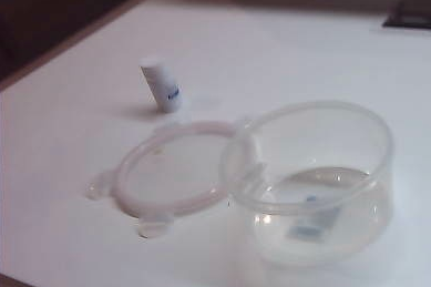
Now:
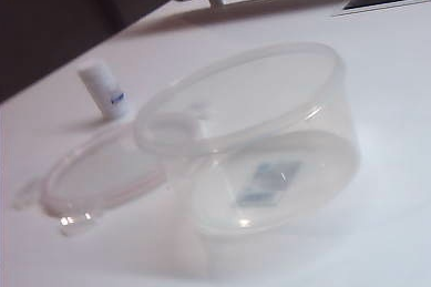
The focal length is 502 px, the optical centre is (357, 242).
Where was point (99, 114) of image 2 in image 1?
[154, 103]
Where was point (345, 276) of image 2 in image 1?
out of view
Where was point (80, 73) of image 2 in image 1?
[142, 69]
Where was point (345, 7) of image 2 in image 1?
[383, 23]
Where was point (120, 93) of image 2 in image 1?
[176, 89]
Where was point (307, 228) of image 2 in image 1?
[349, 269]
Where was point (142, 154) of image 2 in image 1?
[201, 162]
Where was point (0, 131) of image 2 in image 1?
[55, 101]
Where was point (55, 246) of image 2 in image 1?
[135, 246]
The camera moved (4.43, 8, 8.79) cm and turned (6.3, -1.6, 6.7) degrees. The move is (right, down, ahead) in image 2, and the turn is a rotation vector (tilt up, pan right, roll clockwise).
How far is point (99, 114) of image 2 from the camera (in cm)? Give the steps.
Match in image 1: (154, 103)
Lens distortion: small
Without the rotation = (154, 103) rotated by (-6.3, 1.6, -6.7) degrees = (163, 185)
Shift in y = 185 − 114 = 71 px
Pixels from centre = 185 − 242 = -57 px
Depth = (focal length × move down − pixels from centre × move ahead) ÷ shift = (502 × 8 − (-57) × 8.79) ÷ 71 = (4016 − (-501.03)) ÷ 71 = 4517.03 ÷ 71 = 63.6 cm
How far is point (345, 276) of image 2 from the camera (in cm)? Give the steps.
Match in image 1: out of view, so can't triangulate
Depth by eye ≈ 29.3 cm
